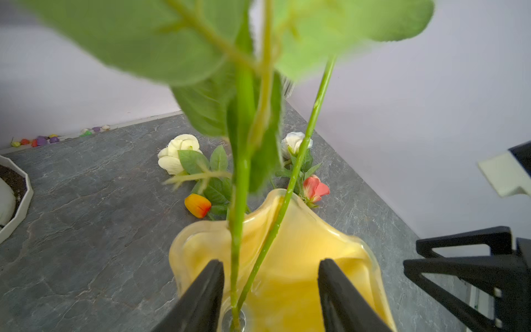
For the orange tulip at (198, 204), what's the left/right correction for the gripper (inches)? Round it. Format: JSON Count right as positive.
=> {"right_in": -5}
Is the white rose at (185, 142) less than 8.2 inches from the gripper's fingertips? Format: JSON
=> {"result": false}
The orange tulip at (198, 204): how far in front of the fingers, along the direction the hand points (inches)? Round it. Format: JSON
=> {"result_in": 8}
